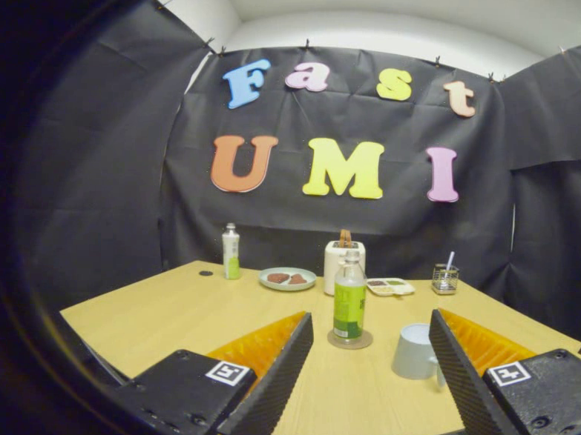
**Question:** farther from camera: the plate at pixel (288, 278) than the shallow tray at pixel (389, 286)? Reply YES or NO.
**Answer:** YES.

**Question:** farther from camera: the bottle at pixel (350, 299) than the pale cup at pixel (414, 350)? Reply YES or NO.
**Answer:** YES.

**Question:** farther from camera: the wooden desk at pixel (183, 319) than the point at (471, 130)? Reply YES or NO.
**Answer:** NO.

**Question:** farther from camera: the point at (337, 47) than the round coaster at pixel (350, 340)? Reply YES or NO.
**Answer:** YES.

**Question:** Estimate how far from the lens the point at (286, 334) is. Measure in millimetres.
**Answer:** 118mm.

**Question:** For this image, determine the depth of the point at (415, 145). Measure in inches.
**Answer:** 37.3in.

